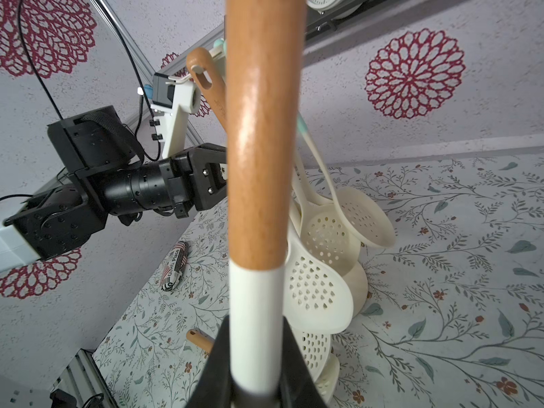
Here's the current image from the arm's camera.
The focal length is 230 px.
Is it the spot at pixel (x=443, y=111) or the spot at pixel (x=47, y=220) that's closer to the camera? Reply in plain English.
The spot at pixel (x=47, y=220) is closest.

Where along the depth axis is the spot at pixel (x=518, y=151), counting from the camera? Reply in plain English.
Close to 0.466 metres.

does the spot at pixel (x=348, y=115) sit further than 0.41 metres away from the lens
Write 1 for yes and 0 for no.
1

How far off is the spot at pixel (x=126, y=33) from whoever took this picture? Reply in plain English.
Estimated at 0.694 metres.

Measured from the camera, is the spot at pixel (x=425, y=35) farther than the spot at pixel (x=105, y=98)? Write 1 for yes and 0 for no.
0

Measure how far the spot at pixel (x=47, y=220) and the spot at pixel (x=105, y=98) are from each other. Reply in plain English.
Just about 0.636 metres.

